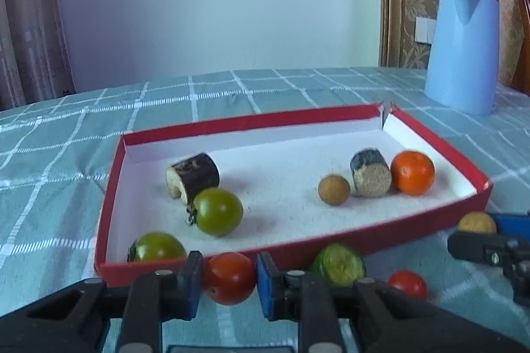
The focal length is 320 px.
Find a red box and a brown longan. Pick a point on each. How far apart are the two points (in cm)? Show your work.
Red box: pixel (291, 256), depth: about 18.6 cm
Brown longan: pixel (333, 190), depth: about 24.8 cm
Offset in the image plane: about 5.9 cm
Depth offset = 24.8 - 18.6 = 6.2 cm
Distance = sqrt(offset in the image plane^2 + depth offset^2) = sqrt(5.9^2 + 6.2^2) = 8.6 cm
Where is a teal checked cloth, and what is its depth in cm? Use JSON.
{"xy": [2, 209], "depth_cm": 27.2}
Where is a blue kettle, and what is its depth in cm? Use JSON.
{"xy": [463, 49], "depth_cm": 41.7}
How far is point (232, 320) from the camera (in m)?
0.17
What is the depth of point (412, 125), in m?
0.33
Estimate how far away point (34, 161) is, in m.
0.36
